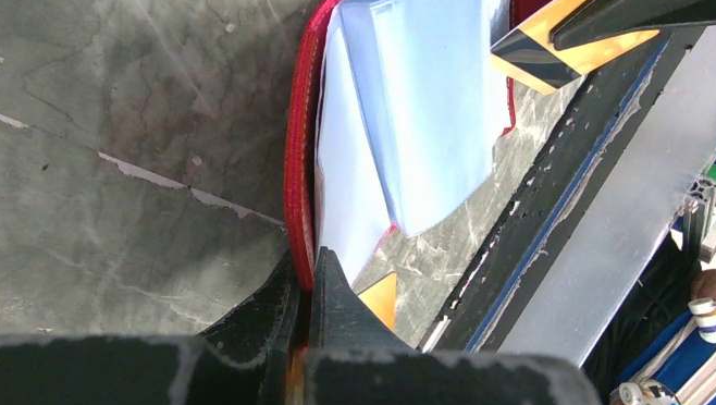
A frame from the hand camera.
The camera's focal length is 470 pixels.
### Of the two, pixel column 197, row 40 and pixel column 5, row 107, which one is farther back? Return JSON.
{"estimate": "pixel column 197, row 40"}

### Please tell me whether pixel column 125, row 233 or pixel column 354, row 311 is farther from the camera. Return JSON.
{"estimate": "pixel column 125, row 233"}

### How long would a straight line from pixel column 354, row 311 to pixel column 192, row 43 be (centimeters)? Return JSON.
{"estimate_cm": 7.5}

### I need to know: is pixel column 192, row 43 nearer the camera than pixel column 276, row 254 is? Return JSON.
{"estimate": true}

### So how far is pixel column 276, row 254 from pixel column 125, row 233 (centimeters)? Return JSON.
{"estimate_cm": 5.6}

### What distance separates pixel column 5, row 107 from pixel column 630, row 229 (centimeters)? Return JSON.
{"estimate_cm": 57.0}

### Tell me how far into the scene pixel column 630, row 229 sits, measured from the camera. Give it in centimeters. Return JSON.
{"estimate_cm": 52.4}

